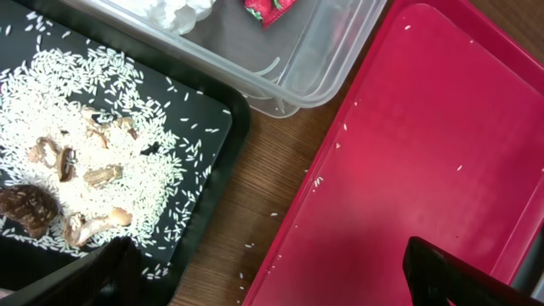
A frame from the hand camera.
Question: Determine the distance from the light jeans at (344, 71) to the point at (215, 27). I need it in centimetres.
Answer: light jeans not found

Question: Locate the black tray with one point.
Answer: (217, 171)

